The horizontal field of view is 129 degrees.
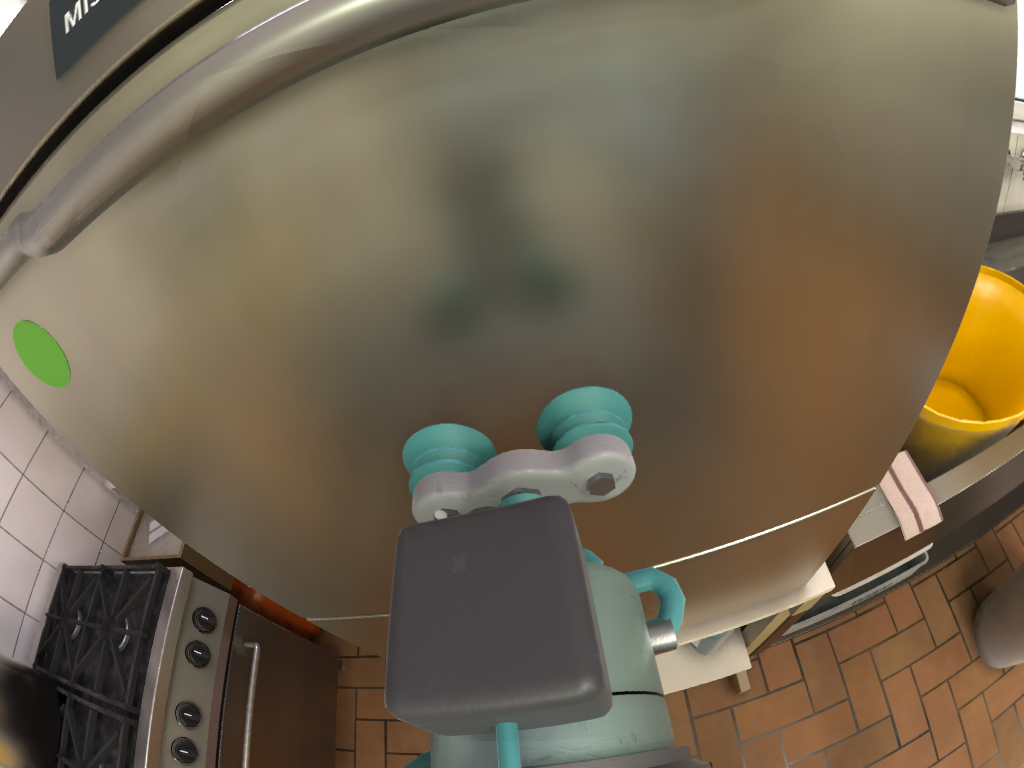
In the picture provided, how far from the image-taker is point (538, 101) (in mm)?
119

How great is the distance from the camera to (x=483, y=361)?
18.7cm

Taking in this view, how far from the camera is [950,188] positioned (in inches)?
5.28

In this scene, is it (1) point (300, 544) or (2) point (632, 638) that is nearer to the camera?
(2) point (632, 638)

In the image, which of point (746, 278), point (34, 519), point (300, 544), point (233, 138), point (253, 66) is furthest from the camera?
point (34, 519)

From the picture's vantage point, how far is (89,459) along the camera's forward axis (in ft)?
0.69

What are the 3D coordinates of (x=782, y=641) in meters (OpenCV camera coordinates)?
(0.765, 0.728, 0.982)

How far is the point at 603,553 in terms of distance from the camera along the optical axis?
1.065 ft

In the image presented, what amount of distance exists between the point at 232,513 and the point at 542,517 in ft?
0.89

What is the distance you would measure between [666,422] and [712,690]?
4.298 feet

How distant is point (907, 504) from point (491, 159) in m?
0.74

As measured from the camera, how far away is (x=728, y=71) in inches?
4.40

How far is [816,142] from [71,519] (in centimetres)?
192.4

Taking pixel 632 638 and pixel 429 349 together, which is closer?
pixel 632 638

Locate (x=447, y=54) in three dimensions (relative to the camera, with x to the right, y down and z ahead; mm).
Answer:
(-19, -95, 107)

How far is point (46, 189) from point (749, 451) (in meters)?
0.39

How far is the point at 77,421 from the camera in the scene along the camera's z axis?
187 mm

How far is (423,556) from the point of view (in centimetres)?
7.1

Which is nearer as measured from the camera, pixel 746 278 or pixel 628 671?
pixel 628 671

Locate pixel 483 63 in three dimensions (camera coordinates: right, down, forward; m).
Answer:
(-0.008, -0.094, 0.110)

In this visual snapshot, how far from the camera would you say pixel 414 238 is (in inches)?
5.80

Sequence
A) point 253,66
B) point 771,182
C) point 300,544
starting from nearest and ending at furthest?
point 253,66 → point 771,182 → point 300,544

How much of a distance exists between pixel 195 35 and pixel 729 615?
29.27 inches
